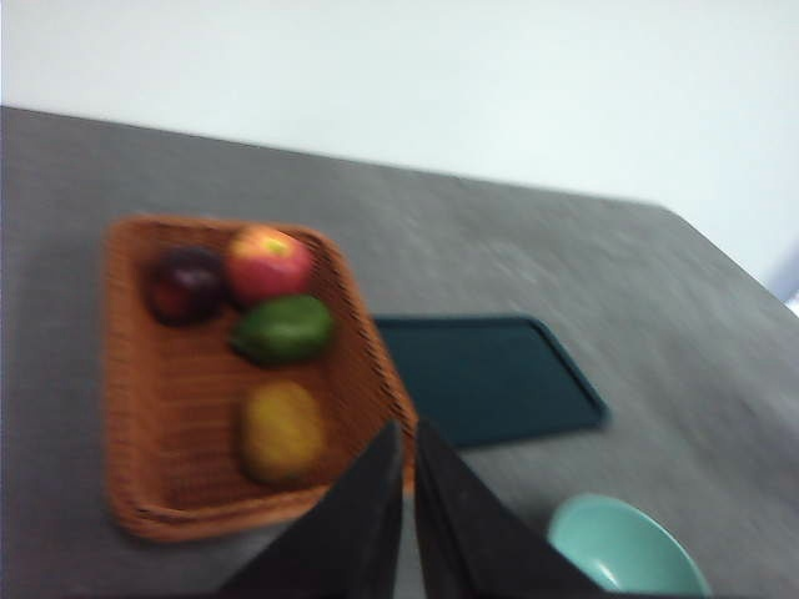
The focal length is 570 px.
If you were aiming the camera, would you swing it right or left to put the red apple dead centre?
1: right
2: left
2
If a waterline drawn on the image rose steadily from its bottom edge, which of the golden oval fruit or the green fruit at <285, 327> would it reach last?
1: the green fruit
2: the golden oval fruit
1
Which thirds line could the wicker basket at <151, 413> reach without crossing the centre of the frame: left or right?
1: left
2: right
1
